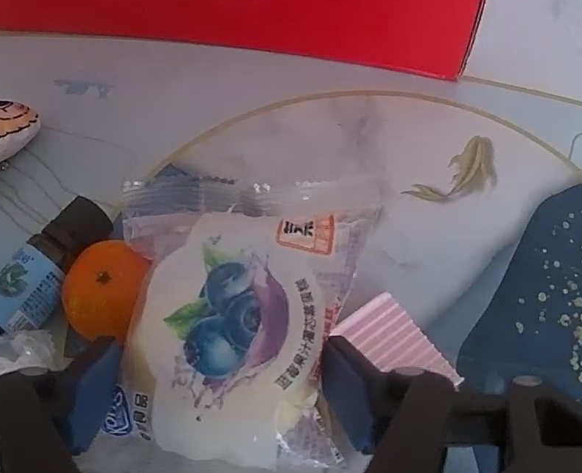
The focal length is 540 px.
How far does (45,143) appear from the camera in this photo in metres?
0.240

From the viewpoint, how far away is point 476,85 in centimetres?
26.1

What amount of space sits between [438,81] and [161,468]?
0.710ft

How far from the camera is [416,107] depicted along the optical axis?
0.252 meters

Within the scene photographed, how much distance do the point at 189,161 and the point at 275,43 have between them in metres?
0.081

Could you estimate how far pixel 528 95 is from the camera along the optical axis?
10.19 inches

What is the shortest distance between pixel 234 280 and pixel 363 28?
0.531ft

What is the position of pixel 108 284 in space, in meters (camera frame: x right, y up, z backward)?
(-0.059, -0.016, -0.169)

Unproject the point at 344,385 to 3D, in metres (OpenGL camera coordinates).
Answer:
(0.012, -0.031, -0.113)

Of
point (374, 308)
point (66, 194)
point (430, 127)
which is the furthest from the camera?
point (430, 127)

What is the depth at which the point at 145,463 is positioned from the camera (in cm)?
16.6

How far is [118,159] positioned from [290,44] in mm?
103

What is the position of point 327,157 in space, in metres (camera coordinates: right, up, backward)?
(0.016, 0.034, -0.235)

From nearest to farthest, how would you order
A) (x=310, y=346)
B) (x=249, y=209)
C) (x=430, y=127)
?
(x=310, y=346)
(x=249, y=209)
(x=430, y=127)

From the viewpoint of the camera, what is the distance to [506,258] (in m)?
0.210

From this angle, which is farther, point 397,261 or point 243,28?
point 243,28

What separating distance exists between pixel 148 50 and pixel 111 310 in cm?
16.5

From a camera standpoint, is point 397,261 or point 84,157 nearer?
point 397,261

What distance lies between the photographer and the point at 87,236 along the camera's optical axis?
0.191 metres

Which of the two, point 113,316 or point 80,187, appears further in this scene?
point 80,187

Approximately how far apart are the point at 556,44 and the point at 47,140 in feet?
0.943

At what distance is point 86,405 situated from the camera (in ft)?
0.324

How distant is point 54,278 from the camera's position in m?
0.180
